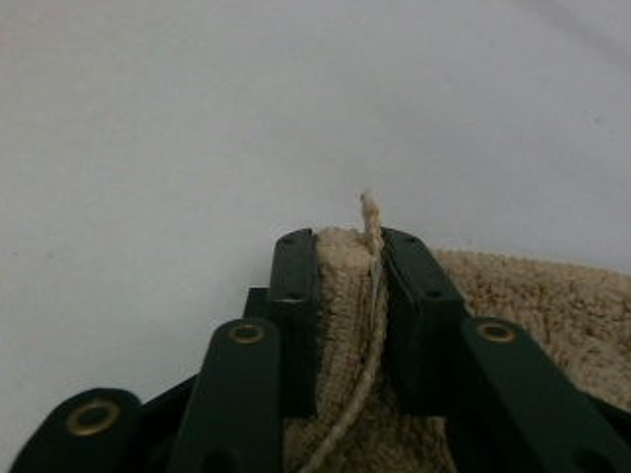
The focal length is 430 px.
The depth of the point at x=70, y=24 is 14.4 cm.
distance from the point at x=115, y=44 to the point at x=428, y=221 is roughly 11.9 cm
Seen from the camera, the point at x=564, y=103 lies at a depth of 15.3 cm.
